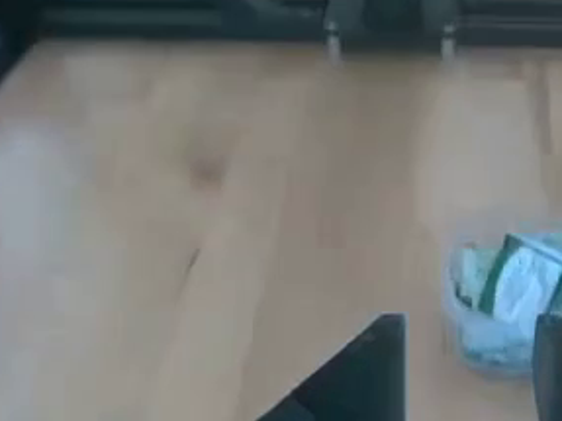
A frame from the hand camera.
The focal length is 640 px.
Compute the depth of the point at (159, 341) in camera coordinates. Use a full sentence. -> The distance between the lens and the point at (159, 341) is 387 mm.
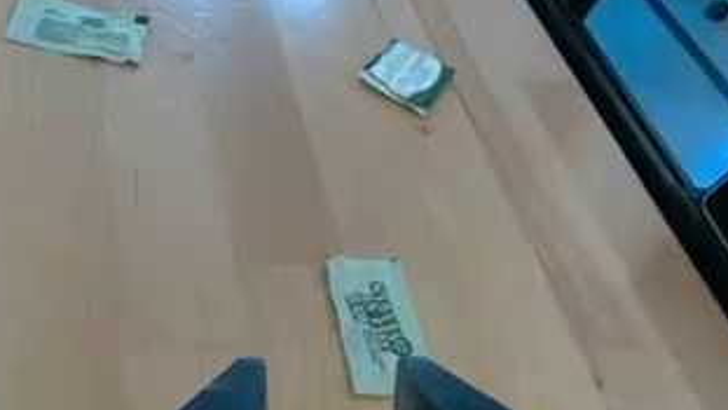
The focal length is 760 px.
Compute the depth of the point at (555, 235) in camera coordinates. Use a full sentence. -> The distance between the lens and the point at (555, 235) is 368 mm.
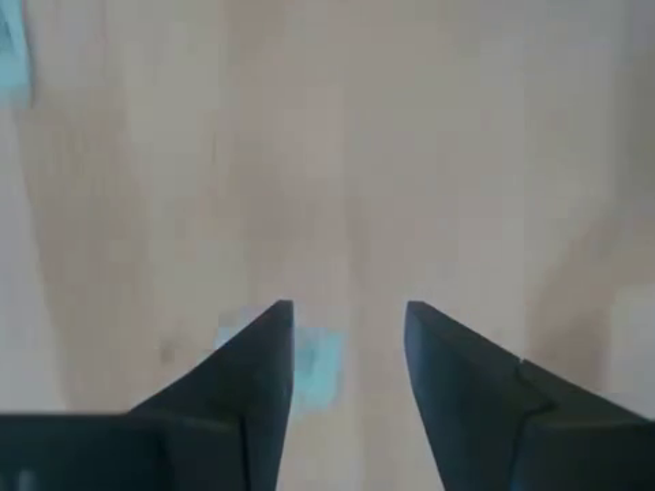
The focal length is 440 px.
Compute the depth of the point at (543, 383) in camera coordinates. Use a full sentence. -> The distance between the lens and the point at (543, 383) is 65 mm.
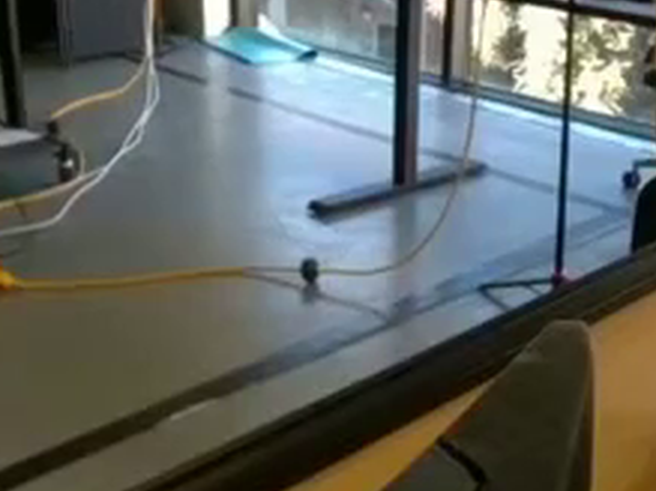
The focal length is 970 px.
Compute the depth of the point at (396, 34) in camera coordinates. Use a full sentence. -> The distance between the lens and the point at (396, 34) is 3184 mm.
